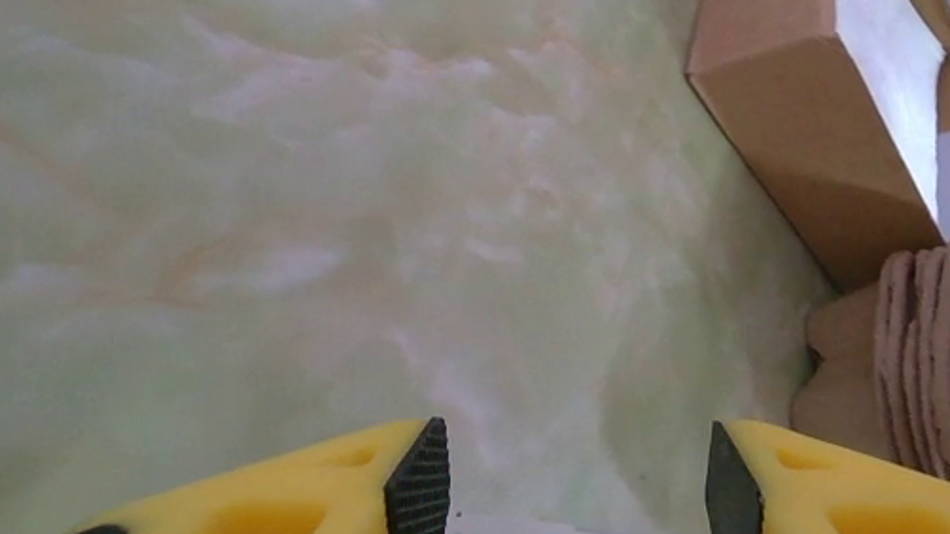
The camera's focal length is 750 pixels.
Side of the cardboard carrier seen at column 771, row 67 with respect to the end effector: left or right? To grasp the cardboard carrier seen at column 771, row 67, the jaws have to slide right.
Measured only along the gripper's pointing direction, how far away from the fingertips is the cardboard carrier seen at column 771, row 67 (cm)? The axial distance from the jaws to the cardboard carrier seen at column 771, row 67 is 18.0 centimeters.
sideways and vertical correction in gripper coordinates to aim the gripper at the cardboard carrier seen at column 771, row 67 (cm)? In the tool frame, pointing the fingers straight at the cardboard carrier seen at column 771, row 67 calls for a shift of 6.7 centimeters right and 2.2 centimeters down.
